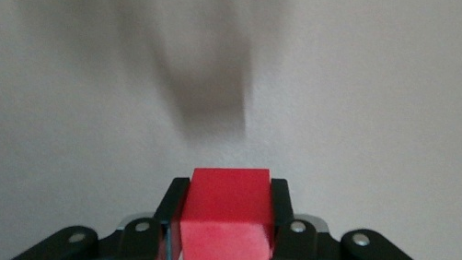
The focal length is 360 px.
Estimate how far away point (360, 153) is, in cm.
22.6
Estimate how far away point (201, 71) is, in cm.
20.1
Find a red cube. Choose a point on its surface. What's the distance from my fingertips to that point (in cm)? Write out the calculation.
Where the fingertips would meet: at (229, 214), depth ≈ 16.4 cm
Red cube: at (226, 226), depth ≈ 13.0 cm
Forward = object depth - fingertip depth = 13.0 - 16.4 = -3.4 cm
Right of the fingertips ≈ 0.1 cm
Down from the fingertips ≈ -0.9 cm
Straight-line distance = √(forward² + right² + down²) = √((-3.4)² + 0.1² + (-0.9)²) = 3.5 cm
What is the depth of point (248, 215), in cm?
13.3
